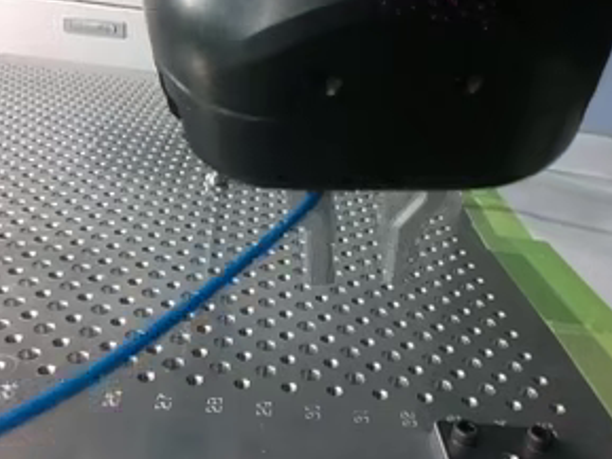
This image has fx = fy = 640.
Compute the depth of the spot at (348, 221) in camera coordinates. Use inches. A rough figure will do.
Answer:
18 inches
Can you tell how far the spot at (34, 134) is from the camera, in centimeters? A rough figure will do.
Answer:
54 centimeters
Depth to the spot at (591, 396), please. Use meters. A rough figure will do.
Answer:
0.30 meters
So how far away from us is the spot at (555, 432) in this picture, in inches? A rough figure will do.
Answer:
10 inches
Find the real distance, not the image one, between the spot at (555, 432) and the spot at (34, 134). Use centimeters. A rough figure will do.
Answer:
46 centimeters
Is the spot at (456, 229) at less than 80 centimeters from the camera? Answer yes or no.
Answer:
yes
